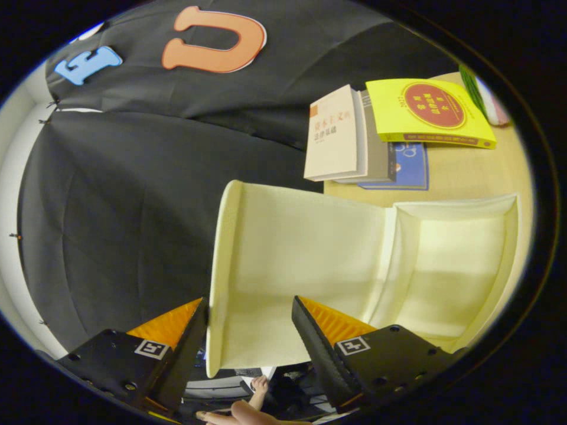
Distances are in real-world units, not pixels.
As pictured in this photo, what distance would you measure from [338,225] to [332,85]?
0.556m

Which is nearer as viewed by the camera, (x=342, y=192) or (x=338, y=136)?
(x=338, y=136)

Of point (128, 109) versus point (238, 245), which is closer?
point (238, 245)

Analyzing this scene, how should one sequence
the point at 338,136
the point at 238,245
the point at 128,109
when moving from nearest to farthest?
the point at 238,245 < the point at 338,136 < the point at 128,109

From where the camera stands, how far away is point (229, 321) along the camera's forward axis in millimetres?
126

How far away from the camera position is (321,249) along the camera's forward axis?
16.2 cm

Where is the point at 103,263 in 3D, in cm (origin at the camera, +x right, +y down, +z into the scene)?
(-74.8, 25.0, 50.1)

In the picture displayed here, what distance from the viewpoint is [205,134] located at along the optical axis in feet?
2.251

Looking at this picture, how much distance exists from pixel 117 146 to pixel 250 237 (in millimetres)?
832

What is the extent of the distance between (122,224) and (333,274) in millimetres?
788

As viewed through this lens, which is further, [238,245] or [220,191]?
[220,191]

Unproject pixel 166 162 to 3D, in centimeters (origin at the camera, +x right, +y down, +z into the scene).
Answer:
(-45.8, -23.9, 63.0)

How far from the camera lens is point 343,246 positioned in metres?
0.172

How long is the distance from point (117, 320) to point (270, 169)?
3.806 ft

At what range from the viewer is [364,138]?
0.351 m

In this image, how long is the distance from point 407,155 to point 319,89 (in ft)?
1.240

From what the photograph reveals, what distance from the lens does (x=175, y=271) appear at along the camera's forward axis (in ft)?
2.191

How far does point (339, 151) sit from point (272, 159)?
1.583 ft

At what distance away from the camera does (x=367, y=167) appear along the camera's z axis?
0.352m

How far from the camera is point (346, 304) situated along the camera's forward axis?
17.4cm

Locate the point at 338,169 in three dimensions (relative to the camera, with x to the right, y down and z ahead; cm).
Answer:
(12.0, -10.5, 39.1)

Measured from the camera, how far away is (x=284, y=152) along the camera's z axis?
0.850 metres

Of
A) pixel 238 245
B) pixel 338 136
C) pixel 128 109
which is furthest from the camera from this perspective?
pixel 128 109
